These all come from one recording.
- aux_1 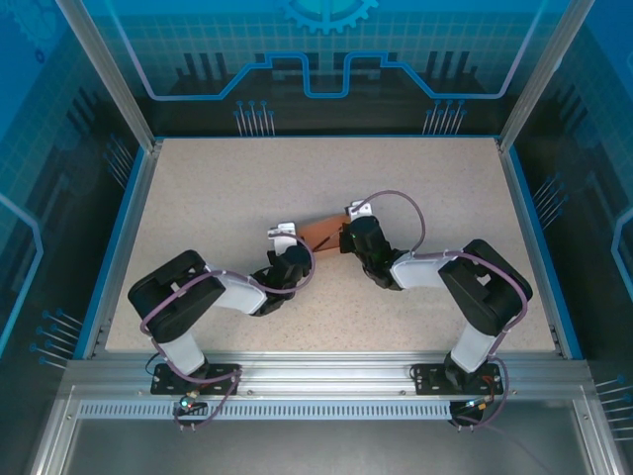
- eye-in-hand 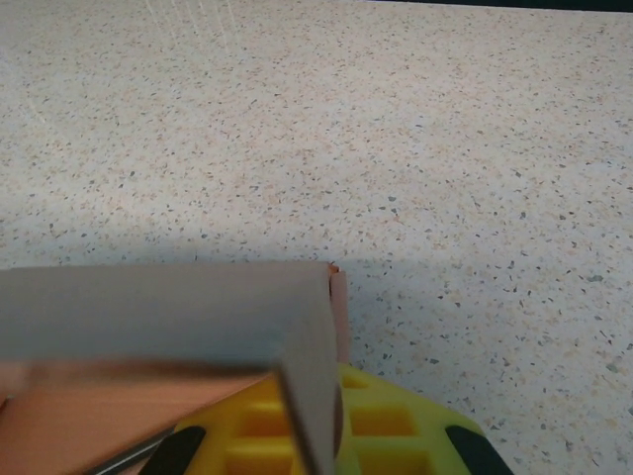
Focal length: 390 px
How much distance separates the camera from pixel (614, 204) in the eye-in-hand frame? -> 21.2 cm
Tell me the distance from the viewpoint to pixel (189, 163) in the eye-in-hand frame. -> 25.7 cm
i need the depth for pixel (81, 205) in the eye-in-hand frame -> 24.3 cm
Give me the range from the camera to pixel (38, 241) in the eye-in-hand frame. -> 22.8 cm
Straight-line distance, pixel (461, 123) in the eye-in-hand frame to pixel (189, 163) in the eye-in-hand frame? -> 18.5 cm
